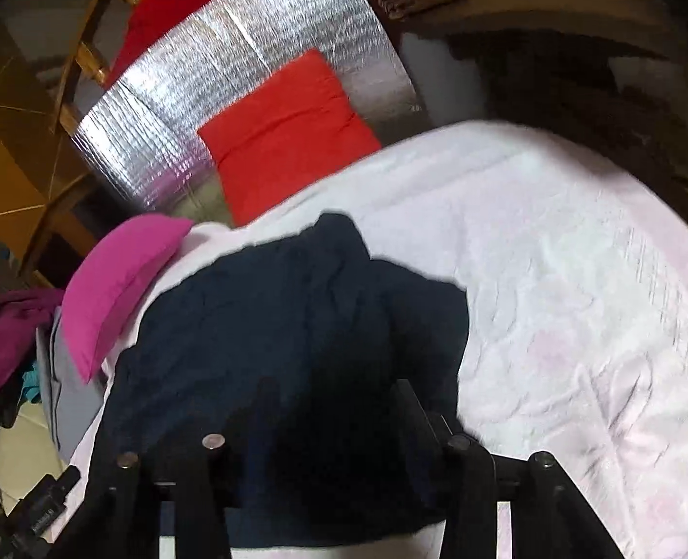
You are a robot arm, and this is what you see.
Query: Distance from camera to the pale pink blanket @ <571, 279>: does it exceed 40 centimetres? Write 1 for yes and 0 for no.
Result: 0
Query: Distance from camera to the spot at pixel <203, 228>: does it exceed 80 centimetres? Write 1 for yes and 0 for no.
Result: 0
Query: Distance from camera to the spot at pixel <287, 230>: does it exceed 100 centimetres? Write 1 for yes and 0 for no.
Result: 0
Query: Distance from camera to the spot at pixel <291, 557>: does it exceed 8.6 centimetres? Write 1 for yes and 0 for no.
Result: 1
